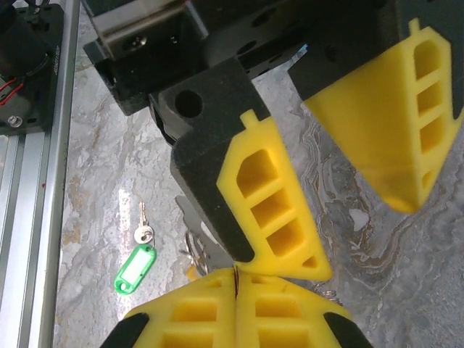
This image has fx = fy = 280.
Okay, and how long is the small green-tagged key?
[1] 8.4 cm [2] 4.9 cm
[2]
